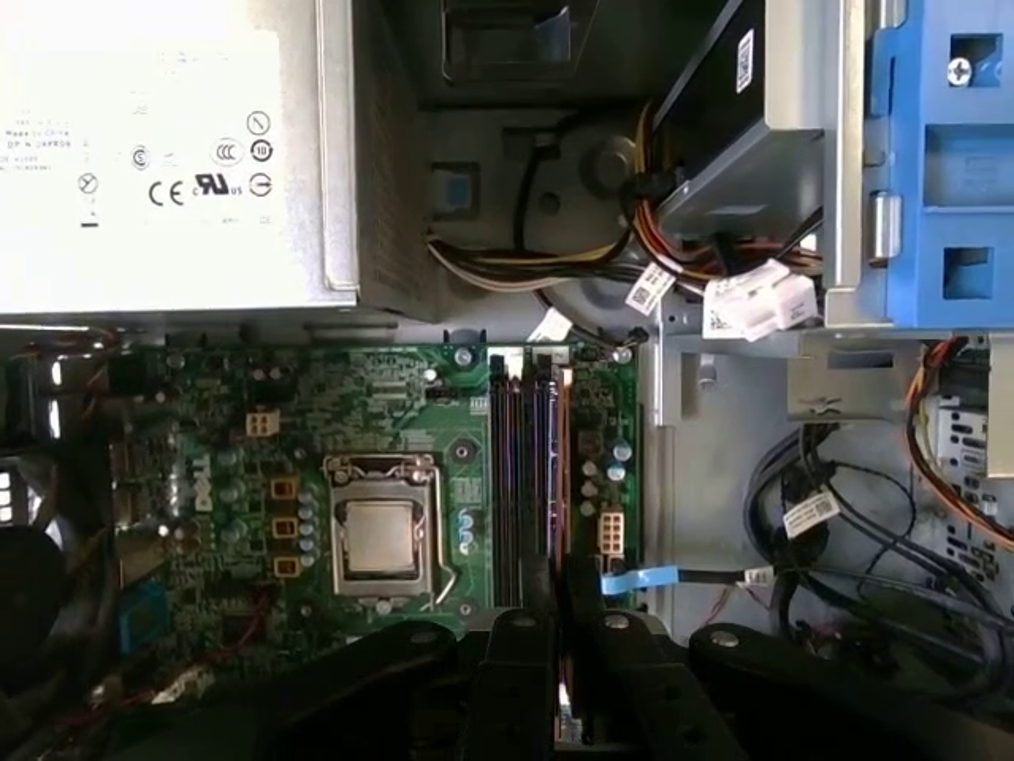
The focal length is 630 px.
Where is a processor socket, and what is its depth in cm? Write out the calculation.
Position in the image: (385, 495)
Edges: (382, 455), (382, 596)
Apparent size = 596 - 455 = 141 px
Physical size ≈ 6.6 cm
Distance = focal length × physical size / apparent size = 630 × 6.6 / 141 = 29.5 cm
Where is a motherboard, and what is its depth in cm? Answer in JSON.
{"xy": [328, 492], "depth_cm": 28.8}
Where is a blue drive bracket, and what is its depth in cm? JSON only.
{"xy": [941, 94], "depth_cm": 12.7}
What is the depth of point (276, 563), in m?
0.285
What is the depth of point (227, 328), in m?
0.289
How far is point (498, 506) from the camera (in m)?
0.285
